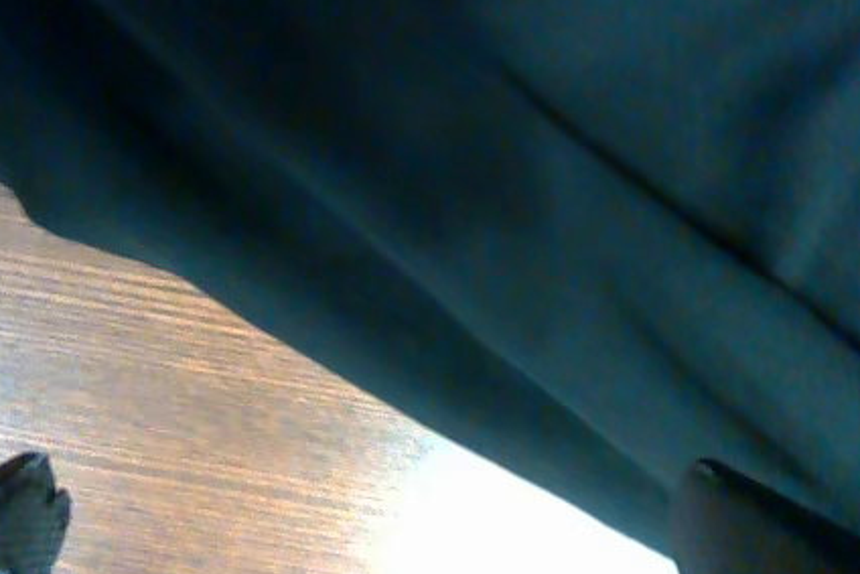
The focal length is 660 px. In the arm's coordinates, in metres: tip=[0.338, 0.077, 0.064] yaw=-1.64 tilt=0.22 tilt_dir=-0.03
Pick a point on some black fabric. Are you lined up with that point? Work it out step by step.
Black fabric: at (566, 140)
Going straight down, the gripper lands at: (369, 330)
Error right in the picture ≈ 0.046 m
Error up in the picture ≈ 0.047 m
Picture right, in the arm's axes = (cos(yaw), sin(yaw)) = (cos(-1.64), sin(-1.64)) = (-0.069, -0.998)
Picture up, in the arm's axes = (-sin(yaw), cos(yaw)) = (0.998, -0.069)
Move = error right × picture right + error up × picture up = 0.046 × (-0.069, -0.998) + 0.047 × (0.998, -0.069) = (0.044, -0.049) m
Target = tip + move = (0.338, 0.077) + (0.044, -0.049) = (0.382, 0.028) m
Distance to move = √(0.044² + (-0.049)²) = 0.066 m
Lined up (within 0.02 m)? 0.066 ≥ 0.02, so no
